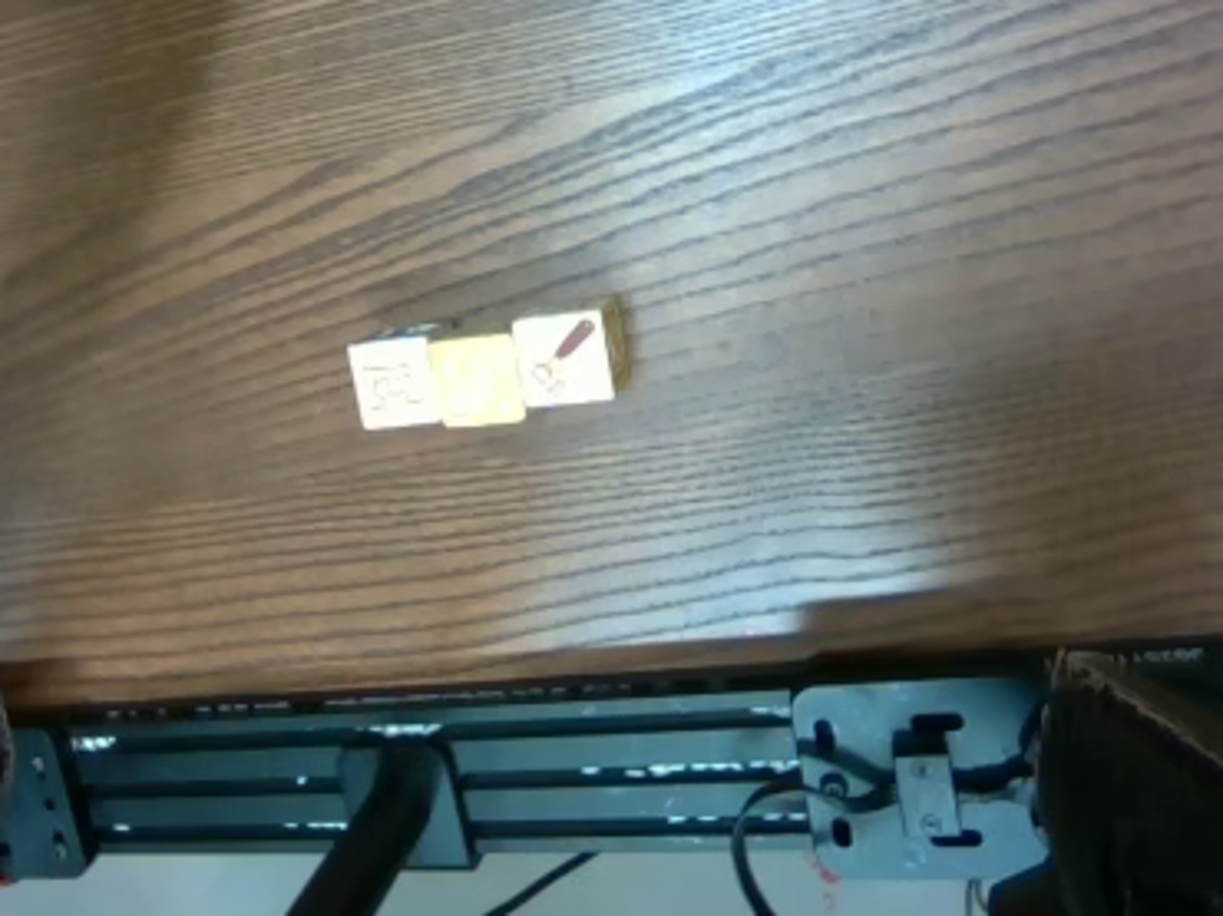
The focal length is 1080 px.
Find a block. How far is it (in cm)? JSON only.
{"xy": [471, 358], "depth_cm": 35.9}
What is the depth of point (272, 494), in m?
0.425
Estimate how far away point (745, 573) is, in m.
0.376
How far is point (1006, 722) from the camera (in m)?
0.306
